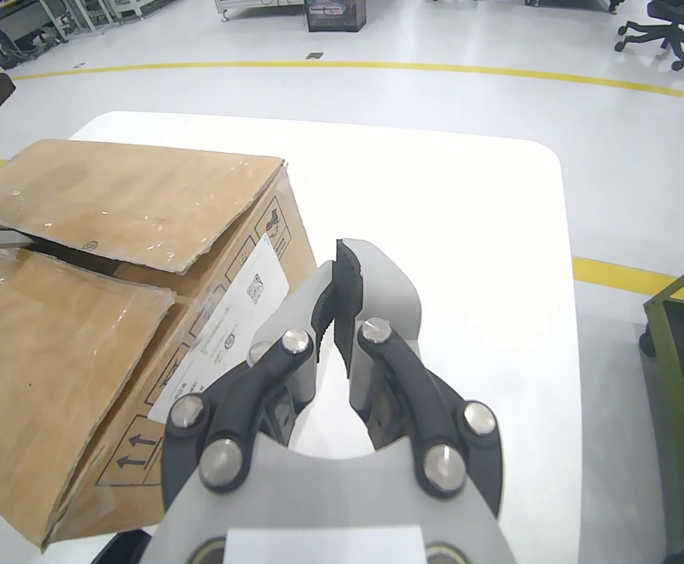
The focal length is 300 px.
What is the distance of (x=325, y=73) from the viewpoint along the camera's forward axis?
1.905m

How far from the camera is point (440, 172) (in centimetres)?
42.6

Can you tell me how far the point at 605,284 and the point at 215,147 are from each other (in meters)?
1.227

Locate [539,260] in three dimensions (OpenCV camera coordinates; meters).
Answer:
(0.226, -0.025, 0.333)

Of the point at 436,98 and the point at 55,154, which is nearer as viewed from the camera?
the point at 55,154

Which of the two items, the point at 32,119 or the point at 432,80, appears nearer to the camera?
the point at 432,80

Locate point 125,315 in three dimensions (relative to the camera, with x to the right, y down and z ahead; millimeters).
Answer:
(-115, 18, 155)

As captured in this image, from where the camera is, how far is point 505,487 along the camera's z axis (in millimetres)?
237

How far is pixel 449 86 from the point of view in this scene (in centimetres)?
167.1

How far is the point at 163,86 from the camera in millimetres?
2087

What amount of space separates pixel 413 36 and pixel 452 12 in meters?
0.640

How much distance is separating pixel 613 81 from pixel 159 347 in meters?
2.563

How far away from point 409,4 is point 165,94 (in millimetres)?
2347

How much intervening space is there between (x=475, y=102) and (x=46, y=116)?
319.3 cm

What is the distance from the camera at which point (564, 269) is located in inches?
12.72

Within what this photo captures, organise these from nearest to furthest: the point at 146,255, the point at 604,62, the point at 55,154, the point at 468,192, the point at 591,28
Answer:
the point at 146,255
the point at 55,154
the point at 468,192
the point at 604,62
the point at 591,28

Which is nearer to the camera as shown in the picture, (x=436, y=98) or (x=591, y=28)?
(x=436, y=98)

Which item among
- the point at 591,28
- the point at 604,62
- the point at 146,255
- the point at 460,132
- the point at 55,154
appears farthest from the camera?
the point at 591,28

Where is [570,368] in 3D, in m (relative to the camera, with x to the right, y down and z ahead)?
(0.213, 0.082, 0.274)

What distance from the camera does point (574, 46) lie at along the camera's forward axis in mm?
1826

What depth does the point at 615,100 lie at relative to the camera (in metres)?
1.466

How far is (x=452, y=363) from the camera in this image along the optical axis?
290mm

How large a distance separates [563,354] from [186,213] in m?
0.347
